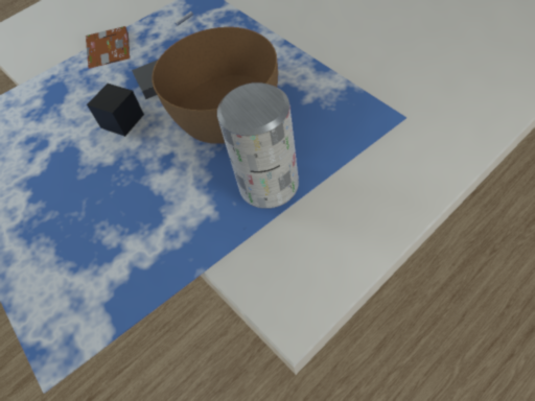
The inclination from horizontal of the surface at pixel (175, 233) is 0 degrees.
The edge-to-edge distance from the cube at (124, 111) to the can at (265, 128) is 17.4 centimeters.
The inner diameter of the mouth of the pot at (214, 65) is 14.5 centimeters.
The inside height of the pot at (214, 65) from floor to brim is 6.5 centimeters.
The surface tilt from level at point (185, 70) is 77 degrees.
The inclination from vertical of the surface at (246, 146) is 0 degrees.
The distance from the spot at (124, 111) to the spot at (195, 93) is 9.6 centimeters.
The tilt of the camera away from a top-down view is 36 degrees.
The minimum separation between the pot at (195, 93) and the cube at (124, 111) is 3.7 centimeters.
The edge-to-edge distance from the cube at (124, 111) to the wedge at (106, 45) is 10.0 centimeters.
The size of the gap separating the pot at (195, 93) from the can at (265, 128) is 3.3 centimeters.
